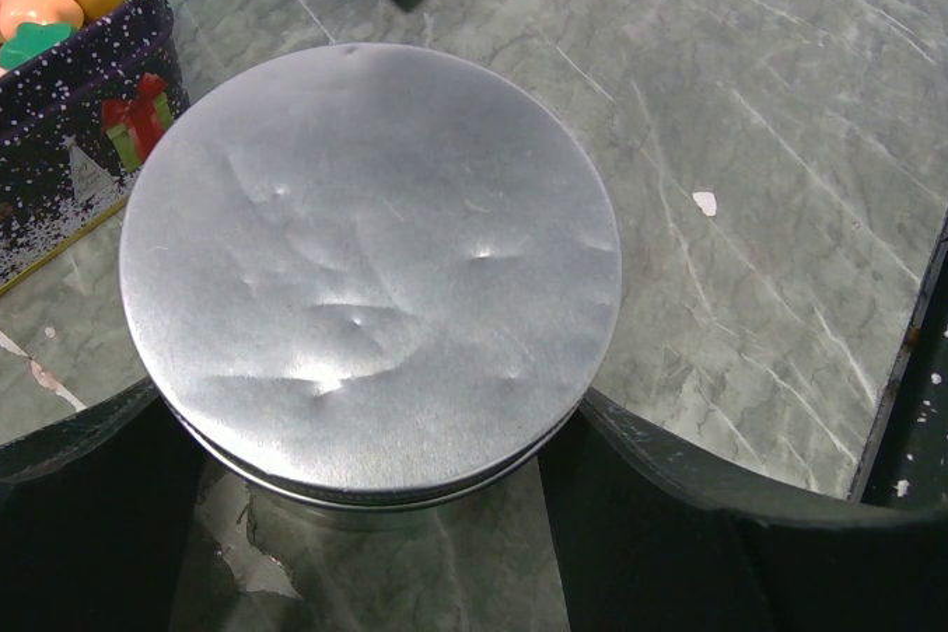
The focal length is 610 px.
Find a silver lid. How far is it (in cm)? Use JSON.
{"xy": [371, 257], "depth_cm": 9.6}
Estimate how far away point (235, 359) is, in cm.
8.8
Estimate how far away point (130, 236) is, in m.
0.095
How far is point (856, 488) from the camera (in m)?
0.165
